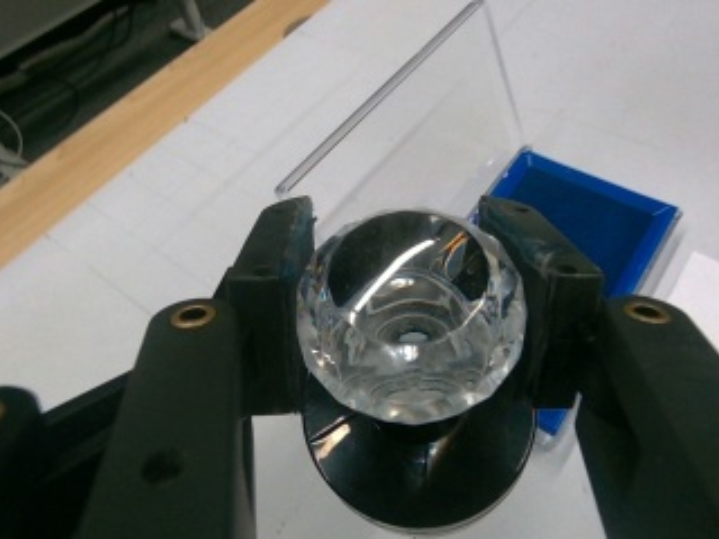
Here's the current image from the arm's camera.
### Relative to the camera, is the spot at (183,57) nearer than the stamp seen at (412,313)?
no

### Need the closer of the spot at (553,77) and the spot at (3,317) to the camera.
Of the spot at (553,77) and the spot at (3,317), the shallower in depth is the spot at (3,317).

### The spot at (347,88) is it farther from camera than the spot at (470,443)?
yes

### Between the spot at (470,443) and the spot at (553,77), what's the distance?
The actual distance between the spot at (470,443) and the spot at (553,77) is close to 11.7 in.

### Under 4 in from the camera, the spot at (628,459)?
yes

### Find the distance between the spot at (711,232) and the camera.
The z-distance from the camera to the spot at (711,232) is 9.5 in.

